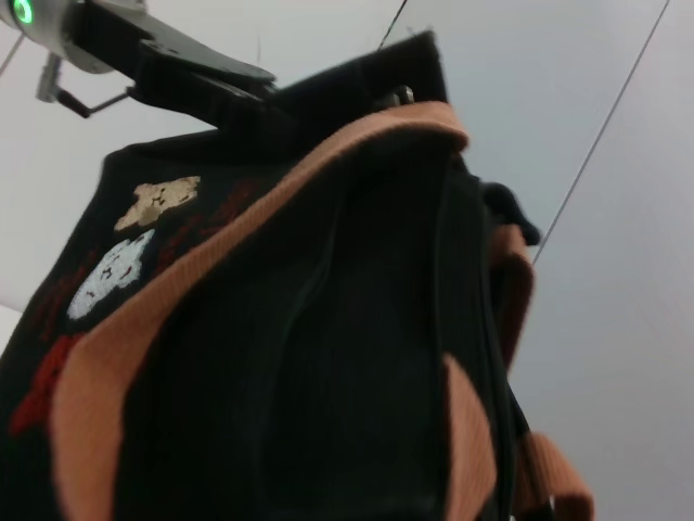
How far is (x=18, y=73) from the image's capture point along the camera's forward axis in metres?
0.717

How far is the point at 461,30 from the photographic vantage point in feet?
2.998

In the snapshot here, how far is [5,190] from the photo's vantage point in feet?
2.451

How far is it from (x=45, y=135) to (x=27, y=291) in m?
0.191

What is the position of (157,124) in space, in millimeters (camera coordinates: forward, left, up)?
(830, 247, 173)

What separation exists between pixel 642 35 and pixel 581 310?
32.7 centimetres

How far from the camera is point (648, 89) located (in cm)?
74.8

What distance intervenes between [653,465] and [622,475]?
1.24 inches

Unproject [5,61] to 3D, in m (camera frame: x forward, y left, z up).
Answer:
(0.705, 0.371, 0.213)

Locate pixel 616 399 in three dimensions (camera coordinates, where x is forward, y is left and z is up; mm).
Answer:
(690, -273, -144)

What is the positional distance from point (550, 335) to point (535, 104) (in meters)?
0.294

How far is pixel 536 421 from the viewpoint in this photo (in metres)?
0.720

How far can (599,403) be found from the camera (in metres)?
0.696

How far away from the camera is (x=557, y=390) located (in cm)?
71.9

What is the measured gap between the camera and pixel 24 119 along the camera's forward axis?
73.5 centimetres

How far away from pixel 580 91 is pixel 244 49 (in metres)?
0.429

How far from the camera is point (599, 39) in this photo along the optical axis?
79.4cm

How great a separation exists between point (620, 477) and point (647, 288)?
7.76 inches
